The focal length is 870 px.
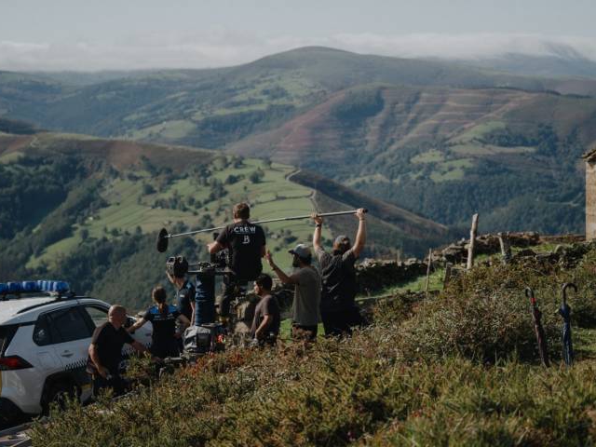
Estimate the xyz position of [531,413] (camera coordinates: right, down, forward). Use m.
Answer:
(1.63, 1.33, 6.08)

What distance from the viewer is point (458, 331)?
9253mm

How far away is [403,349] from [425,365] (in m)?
1.25

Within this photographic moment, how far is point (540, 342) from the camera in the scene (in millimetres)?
7944

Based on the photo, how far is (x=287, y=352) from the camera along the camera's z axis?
9.52 meters

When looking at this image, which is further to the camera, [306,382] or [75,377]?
[75,377]

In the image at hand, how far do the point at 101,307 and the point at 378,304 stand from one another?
4.80 m

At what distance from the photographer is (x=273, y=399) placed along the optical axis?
294 inches

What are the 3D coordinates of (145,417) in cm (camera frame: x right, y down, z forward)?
(-146, 187, 833)

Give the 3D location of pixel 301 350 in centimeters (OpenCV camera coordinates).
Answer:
(4, 139, 949)

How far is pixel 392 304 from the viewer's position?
1414 cm

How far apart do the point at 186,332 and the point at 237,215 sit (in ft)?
5.41

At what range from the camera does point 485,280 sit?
13.5 m

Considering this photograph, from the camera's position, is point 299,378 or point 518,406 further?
point 299,378

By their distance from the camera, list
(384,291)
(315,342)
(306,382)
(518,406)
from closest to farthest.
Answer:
(518,406) < (306,382) < (315,342) < (384,291)

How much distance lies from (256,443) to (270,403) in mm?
624

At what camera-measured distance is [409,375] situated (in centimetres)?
735

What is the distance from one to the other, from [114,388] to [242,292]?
8.69 feet

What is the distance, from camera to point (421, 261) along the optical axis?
22.0m

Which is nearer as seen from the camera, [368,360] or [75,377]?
[368,360]

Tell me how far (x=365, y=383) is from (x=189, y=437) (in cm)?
164

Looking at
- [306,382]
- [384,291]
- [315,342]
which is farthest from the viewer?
[384,291]

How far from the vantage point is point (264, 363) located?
927cm
